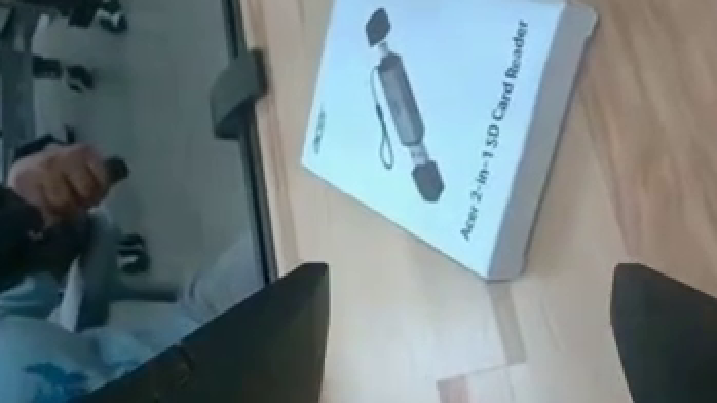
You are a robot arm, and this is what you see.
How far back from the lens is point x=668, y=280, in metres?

0.095 metres

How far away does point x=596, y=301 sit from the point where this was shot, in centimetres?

18.3 centimetres

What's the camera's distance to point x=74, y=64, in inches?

134.2 inches

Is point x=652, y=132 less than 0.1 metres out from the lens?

no

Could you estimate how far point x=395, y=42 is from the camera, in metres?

0.237 metres

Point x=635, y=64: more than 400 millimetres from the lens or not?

no

